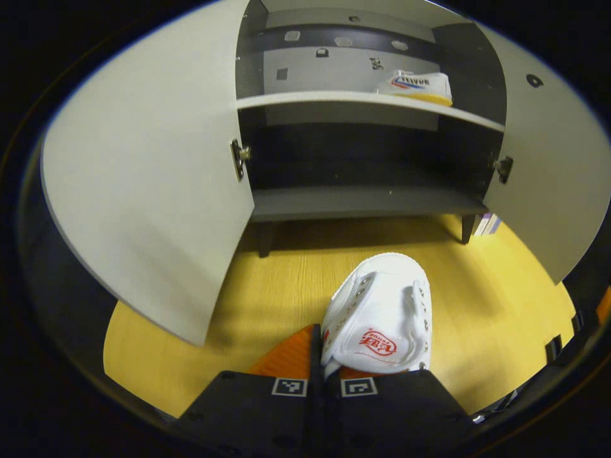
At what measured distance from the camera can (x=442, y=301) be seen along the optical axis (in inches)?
10.60

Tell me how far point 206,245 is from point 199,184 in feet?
0.223

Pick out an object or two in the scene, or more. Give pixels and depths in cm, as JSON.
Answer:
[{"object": "white shoe", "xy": [384, 318], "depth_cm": 10.8}, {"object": "open shoe cabinet", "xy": [361, 204], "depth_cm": 30.9}]

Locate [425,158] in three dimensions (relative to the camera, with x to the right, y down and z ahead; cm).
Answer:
(32.9, -22.6, 46.3)

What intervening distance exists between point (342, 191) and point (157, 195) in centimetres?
29.2

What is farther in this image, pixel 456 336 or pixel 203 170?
pixel 456 336

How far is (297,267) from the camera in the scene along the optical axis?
0.369 metres

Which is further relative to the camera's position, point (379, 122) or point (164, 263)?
point (379, 122)

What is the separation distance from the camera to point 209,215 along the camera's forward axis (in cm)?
19.0

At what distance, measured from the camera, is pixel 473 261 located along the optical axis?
32.2cm

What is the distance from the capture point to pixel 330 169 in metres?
0.432

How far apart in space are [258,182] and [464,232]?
46.6cm

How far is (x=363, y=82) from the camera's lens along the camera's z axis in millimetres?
376

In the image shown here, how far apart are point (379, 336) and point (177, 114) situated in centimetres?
23.1

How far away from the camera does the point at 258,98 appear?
206 millimetres

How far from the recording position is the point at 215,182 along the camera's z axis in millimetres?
199

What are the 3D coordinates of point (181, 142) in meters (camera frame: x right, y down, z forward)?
(-0.106, -0.082, 0.133)

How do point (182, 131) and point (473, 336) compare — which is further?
point (473, 336)
